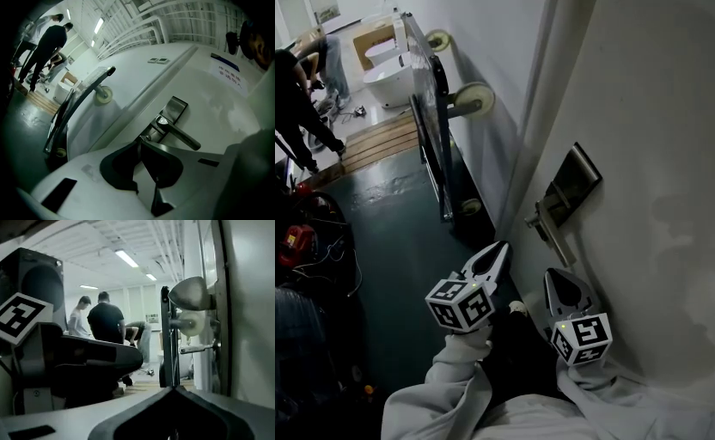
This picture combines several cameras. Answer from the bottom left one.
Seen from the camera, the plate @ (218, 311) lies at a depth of fifteen centimetres.
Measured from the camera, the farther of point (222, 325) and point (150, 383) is point (150, 383).
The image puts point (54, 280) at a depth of one hundred forty centimetres.
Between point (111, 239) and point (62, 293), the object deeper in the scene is point (111, 239).
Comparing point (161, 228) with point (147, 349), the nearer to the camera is point (161, 228).
